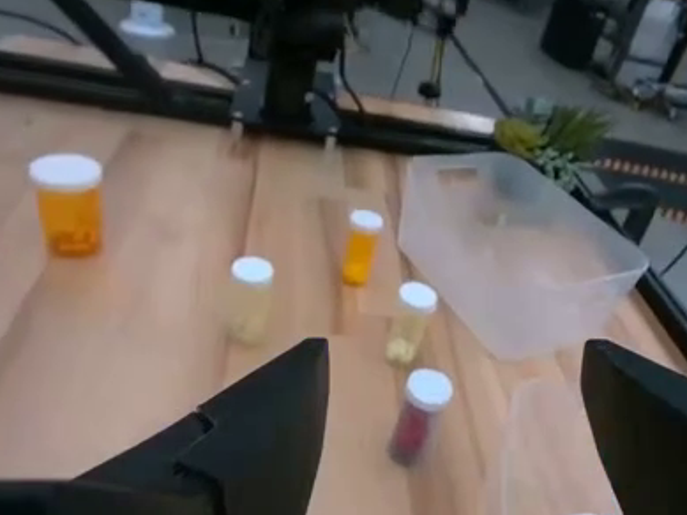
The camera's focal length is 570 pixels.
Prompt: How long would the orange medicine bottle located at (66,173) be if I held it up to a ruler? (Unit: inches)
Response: 3 inches

